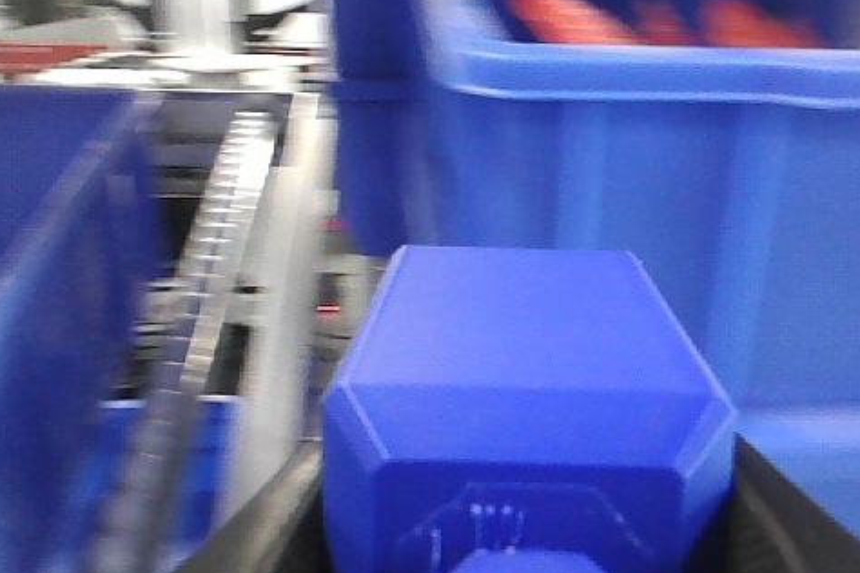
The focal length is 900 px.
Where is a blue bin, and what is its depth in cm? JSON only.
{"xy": [26, 336], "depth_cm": 41.9}
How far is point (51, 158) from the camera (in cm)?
67.6
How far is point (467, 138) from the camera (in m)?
0.351
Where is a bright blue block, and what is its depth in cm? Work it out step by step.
Position in the image: (521, 399)
Edges: (323, 487), (726, 487)
Size in the image = 726 - 323 = 403 px
Real size ~ 4.2 cm
Distance = focal length * real size / size in the image = 900 * 4.2 / 403 = 9.4 cm
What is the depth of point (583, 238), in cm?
33.2
